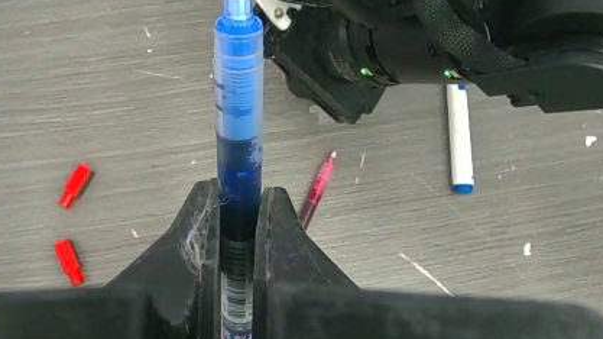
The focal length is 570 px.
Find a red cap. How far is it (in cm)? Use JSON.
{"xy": [77, 181], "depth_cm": 42.1}
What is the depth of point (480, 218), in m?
0.43
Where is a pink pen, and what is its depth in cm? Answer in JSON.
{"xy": [324, 171], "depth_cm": 43.4}
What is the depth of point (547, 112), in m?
0.23
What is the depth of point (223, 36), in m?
0.10
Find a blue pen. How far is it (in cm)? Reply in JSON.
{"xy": [237, 29], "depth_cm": 10.1}
